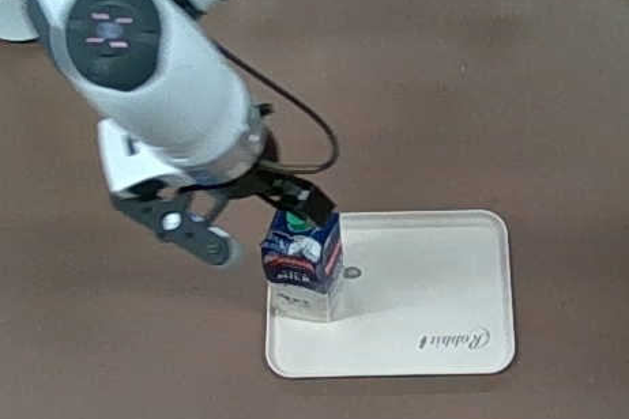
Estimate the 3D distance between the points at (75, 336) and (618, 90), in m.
0.80
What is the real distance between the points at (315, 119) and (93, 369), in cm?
44.3
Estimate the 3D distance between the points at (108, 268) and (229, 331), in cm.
18.5
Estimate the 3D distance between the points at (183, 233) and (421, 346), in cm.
45.8
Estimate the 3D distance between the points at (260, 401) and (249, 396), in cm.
1.6
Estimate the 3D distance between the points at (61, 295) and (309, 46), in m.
0.48
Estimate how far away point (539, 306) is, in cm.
112.6
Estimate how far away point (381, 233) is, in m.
1.16
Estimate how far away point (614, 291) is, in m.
1.13
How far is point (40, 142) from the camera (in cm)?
123.4
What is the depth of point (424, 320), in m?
1.12
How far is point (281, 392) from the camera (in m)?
1.10
